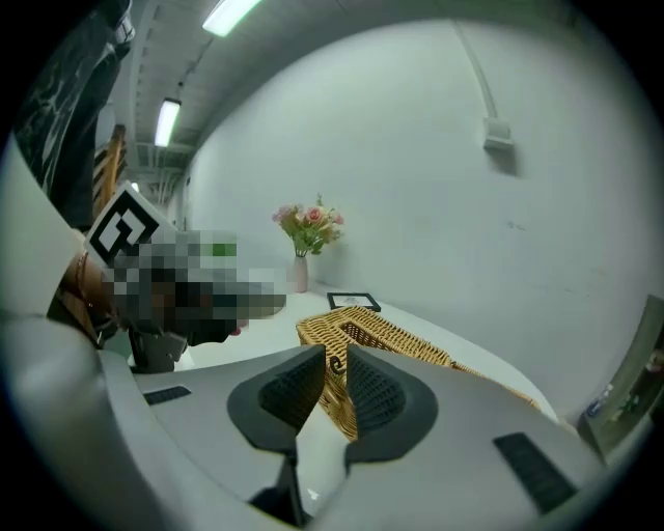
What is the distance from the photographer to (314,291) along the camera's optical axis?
1.926 ft

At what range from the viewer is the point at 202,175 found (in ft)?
5.043

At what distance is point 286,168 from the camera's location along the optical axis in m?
0.705

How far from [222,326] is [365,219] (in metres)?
0.518

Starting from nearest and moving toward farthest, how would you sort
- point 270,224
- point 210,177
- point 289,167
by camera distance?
point 289,167, point 270,224, point 210,177

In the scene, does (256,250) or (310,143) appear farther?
(256,250)

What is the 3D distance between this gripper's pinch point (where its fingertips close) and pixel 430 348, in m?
0.177

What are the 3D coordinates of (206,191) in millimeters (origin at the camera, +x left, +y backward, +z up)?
(1496, -1439, 886)

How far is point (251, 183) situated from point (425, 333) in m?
1.193

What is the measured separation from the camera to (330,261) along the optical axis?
64.6cm

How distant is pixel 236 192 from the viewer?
1.017m

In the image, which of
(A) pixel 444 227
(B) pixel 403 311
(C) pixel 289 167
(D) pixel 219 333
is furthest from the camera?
(C) pixel 289 167

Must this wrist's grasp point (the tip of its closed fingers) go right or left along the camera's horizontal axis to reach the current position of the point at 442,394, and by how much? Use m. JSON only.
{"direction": "right", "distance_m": 0.051}

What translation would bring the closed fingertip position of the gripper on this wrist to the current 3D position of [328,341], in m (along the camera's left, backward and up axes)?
(0.001, -0.083, -0.043)

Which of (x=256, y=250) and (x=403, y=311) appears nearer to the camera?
(x=403, y=311)

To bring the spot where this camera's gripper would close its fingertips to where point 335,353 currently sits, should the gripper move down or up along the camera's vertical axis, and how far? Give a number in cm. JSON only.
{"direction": "down", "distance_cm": 4.8}

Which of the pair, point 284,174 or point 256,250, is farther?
point 256,250

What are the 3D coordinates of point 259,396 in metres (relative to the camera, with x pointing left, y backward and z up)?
(0.029, -0.047, -0.051)

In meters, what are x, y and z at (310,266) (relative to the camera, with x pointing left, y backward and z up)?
(0.108, -0.703, 0.003)

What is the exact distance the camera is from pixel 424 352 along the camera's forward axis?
0.594 feet

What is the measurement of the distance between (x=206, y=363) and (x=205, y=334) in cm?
16.0

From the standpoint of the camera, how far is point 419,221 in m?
0.452

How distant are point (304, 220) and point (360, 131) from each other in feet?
1.401

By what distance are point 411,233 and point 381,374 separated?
0.486 m

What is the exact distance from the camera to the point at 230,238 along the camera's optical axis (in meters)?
1.117

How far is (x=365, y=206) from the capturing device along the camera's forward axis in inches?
21.11

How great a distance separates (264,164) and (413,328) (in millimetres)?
1098
